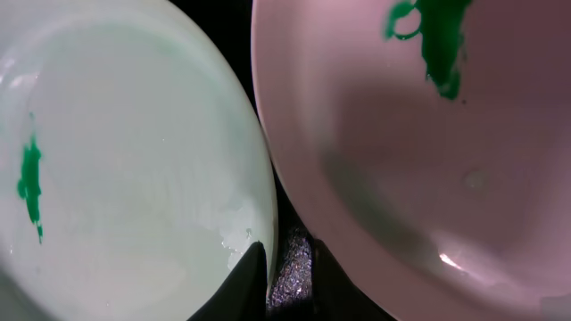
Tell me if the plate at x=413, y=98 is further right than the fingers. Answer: Yes
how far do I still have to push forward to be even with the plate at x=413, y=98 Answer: ~17 millimetres
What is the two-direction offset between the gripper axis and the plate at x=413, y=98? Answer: 40 millimetres to the right, 51 millimetres up
